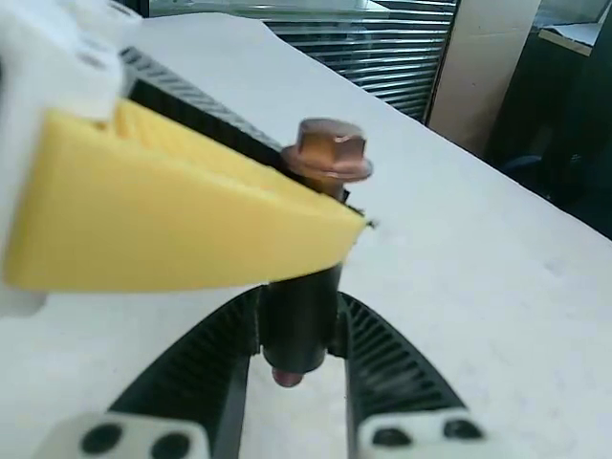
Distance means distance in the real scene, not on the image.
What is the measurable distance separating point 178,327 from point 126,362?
0.032 m

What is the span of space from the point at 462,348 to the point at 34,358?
0.242m

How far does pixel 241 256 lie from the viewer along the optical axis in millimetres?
70

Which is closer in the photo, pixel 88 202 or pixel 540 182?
pixel 88 202

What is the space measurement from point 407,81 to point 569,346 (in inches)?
45.60

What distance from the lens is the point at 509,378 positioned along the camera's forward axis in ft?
0.875

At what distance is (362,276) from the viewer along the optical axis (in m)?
0.311

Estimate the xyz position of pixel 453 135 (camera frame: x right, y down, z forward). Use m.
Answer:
(0.537, -0.367, 1.678)

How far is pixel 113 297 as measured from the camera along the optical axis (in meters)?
0.253

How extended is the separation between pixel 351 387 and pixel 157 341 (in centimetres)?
17.3

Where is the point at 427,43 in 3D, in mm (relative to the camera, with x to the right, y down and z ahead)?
(339, -562, 1305)

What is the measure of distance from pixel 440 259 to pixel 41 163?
1.075ft

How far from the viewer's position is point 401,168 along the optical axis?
458 mm

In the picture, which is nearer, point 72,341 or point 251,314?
point 251,314

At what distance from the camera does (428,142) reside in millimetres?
529

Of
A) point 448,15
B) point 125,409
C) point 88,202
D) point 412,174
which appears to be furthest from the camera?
point 448,15

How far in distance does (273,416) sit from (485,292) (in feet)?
0.628

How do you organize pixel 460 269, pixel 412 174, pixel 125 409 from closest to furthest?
pixel 125 409 → pixel 460 269 → pixel 412 174

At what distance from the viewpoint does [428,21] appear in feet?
4.146

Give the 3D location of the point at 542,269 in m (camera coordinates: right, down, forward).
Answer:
(0.192, 0.033, 0.367)

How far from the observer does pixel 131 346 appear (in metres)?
0.231

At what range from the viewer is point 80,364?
217mm
